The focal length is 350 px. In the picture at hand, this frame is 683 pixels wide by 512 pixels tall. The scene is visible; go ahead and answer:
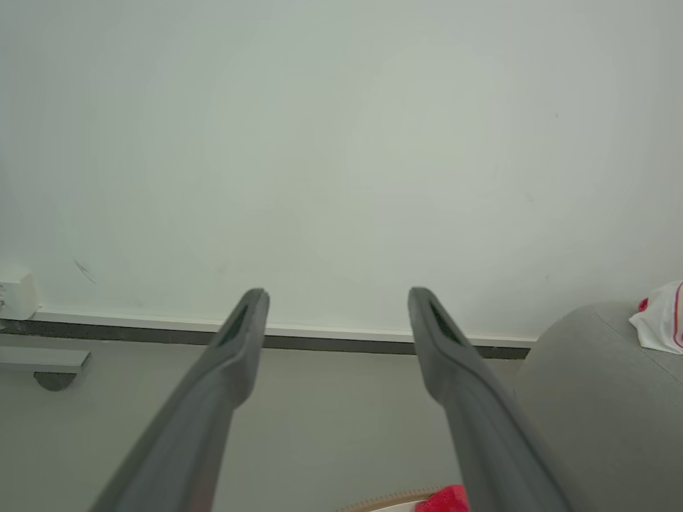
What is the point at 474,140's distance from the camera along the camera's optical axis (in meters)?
0.669

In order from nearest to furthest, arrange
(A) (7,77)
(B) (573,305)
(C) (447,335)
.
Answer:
(C) (447,335), (A) (7,77), (B) (573,305)

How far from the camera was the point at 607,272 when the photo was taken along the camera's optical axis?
2.825 ft

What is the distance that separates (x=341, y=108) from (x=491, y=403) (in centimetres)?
61.5

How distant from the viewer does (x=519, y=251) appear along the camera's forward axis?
31.38 inches

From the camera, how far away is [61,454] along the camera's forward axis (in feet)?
1.662

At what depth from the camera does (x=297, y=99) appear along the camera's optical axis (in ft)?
1.952

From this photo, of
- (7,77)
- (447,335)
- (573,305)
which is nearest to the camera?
(447,335)

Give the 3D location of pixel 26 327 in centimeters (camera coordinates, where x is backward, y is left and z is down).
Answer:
(-67.5, 65.9, 14.9)

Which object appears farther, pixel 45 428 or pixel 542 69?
pixel 542 69

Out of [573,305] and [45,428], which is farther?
[573,305]

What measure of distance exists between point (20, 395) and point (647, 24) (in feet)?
4.323

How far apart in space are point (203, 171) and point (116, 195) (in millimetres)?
168

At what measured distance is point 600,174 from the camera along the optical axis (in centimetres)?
73.6

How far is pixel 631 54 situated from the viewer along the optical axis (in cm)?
63.3

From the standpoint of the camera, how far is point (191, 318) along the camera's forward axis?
0.754 meters

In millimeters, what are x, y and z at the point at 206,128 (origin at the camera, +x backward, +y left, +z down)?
(-593, 230, -219)

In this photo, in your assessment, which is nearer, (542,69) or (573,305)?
(542,69)

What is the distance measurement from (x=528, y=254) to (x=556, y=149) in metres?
0.234

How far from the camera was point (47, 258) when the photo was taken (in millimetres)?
647

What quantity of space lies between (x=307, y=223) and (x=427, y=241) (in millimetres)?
261

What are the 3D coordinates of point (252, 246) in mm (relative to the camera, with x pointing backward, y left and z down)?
(-700, 180, -19)

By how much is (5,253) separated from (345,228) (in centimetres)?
67.1
